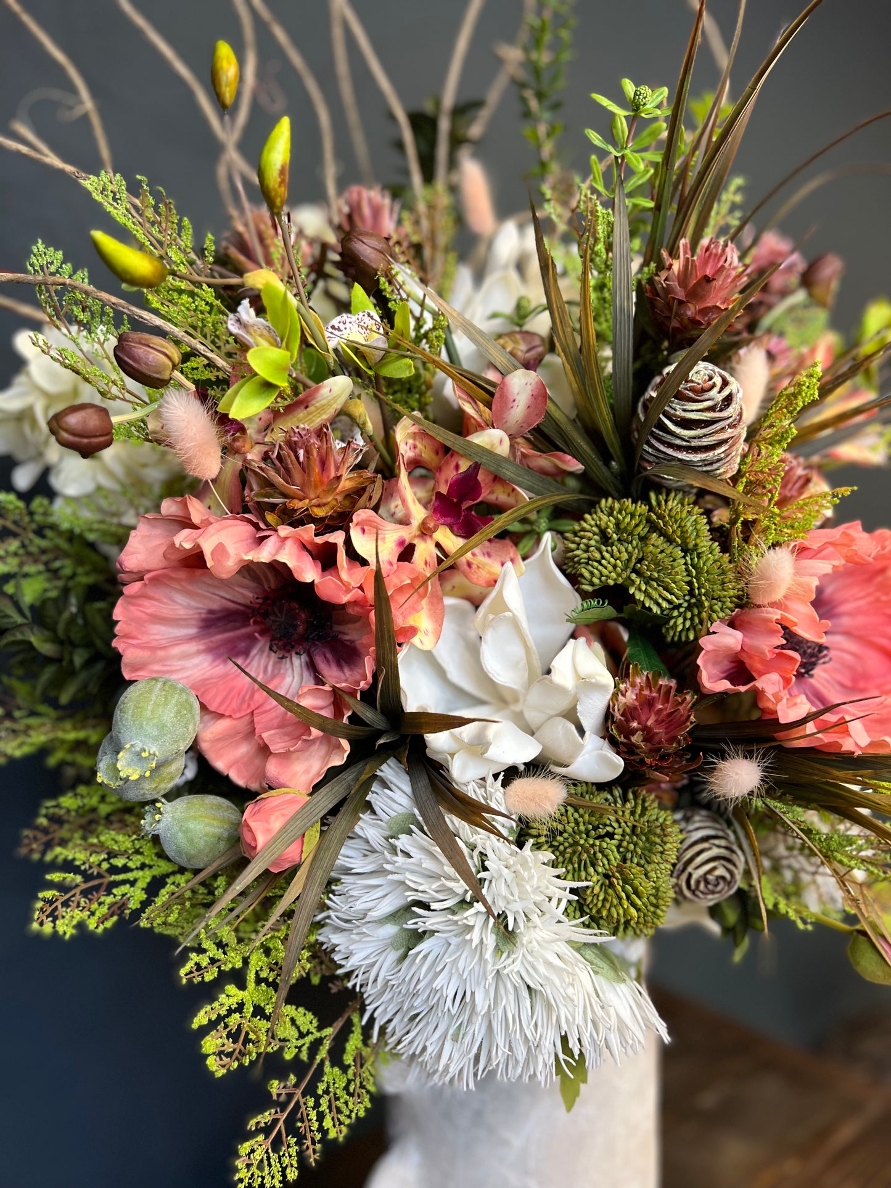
[request] For this image, determine the depth of the green seed pod seen at [275, 166]. In cm, please. Return JSON.
[reply] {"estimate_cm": 44.9}
[request] Compute the depth of the pine cone seen at [696, 424] in camera coordinates. In cm, please. Return JSON.
[reply] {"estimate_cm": 46.7}
[request] Checking: how far is the spot at [552, 522] from my camera right now, in cm? Return JSON.
[reply] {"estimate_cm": 51.4}
[request] the white chrysanthemum bloom seen at [467, 955] further than 100 centimeters from cam
Return JSON.
[reply] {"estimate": false}
[request] Can you tell if the spot at [187, 293] is more than 100 centimeters away from the camera? Return JSON.
[reply] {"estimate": false}
